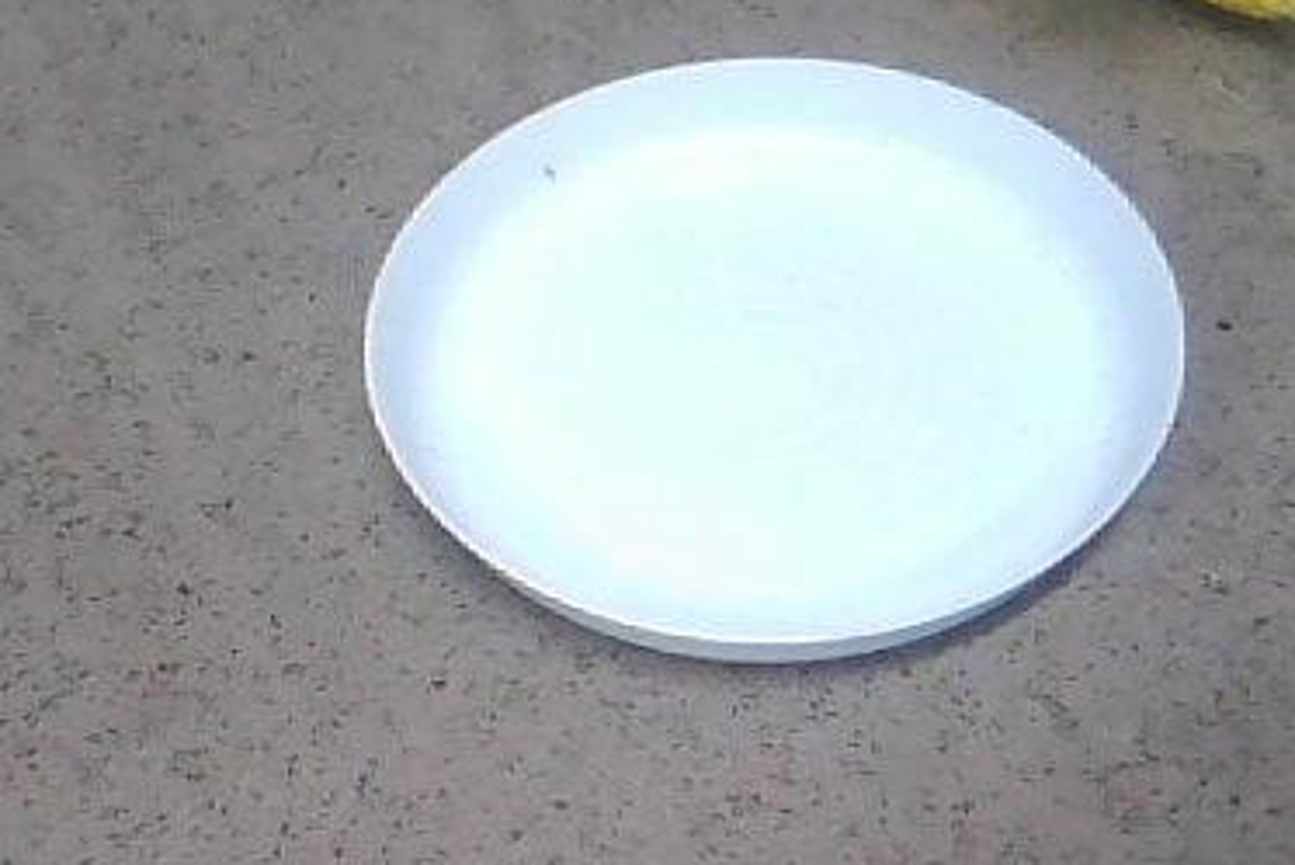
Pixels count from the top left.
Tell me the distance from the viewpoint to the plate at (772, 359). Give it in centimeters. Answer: 40 centimeters
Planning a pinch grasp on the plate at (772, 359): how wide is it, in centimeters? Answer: 18 centimeters
